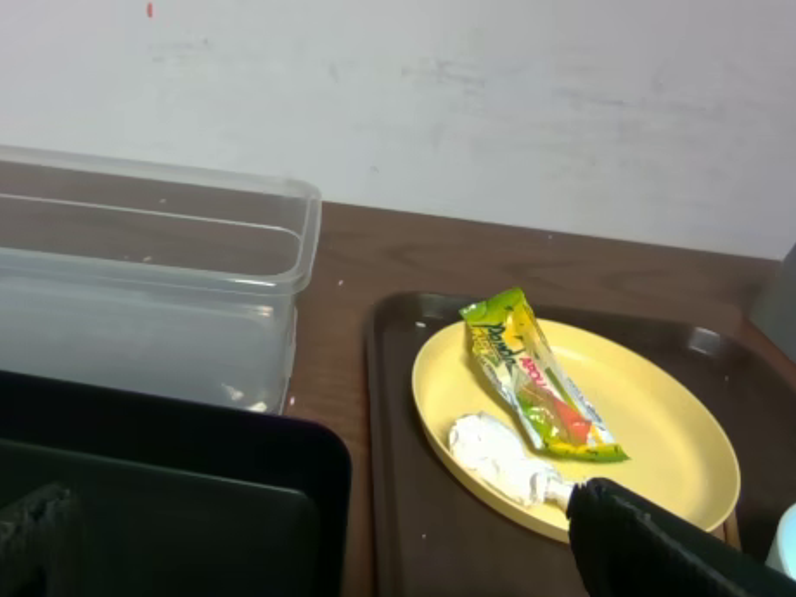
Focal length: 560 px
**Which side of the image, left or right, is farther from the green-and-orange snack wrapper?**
left

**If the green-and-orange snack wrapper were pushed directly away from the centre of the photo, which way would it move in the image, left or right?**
right

